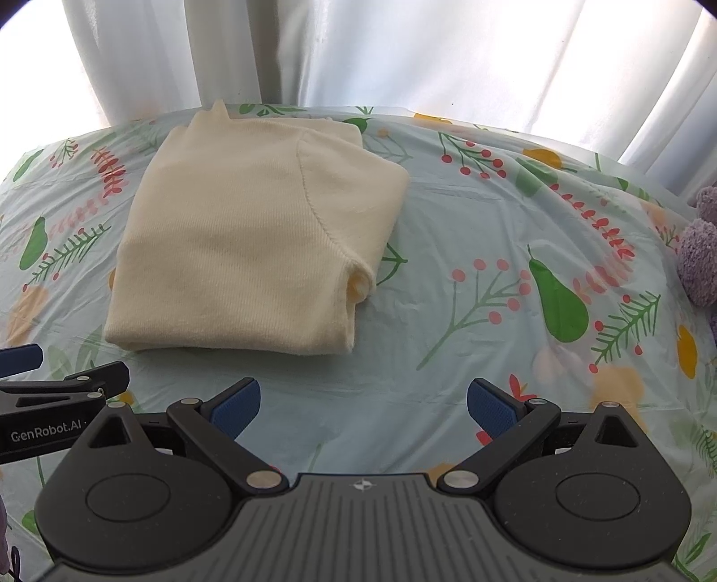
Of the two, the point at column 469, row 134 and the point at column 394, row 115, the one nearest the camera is the point at column 469, row 134.
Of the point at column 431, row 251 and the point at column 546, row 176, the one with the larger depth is the point at column 546, row 176.
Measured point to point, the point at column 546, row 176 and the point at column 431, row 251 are 8 inches apart.
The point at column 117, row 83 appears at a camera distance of 13 inches.
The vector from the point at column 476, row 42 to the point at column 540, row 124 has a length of 7 inches.
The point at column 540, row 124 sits 16 inches from the camera.
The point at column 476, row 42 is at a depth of 12 inches.
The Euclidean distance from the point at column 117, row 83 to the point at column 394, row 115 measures 17 inches.
